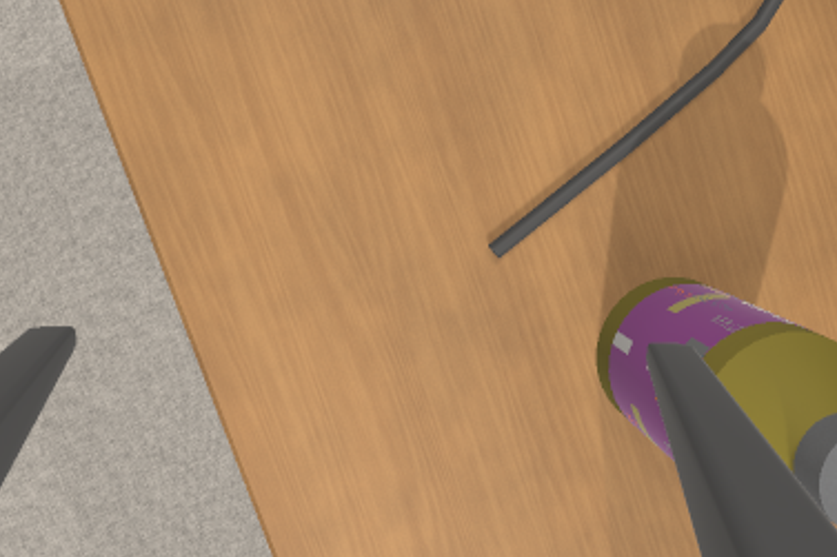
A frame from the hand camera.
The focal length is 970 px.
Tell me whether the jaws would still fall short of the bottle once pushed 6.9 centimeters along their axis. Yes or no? yes
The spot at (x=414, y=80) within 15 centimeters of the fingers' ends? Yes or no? no
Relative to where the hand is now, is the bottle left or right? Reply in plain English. Right, I think.
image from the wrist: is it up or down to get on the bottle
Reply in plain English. Camera frame says down.
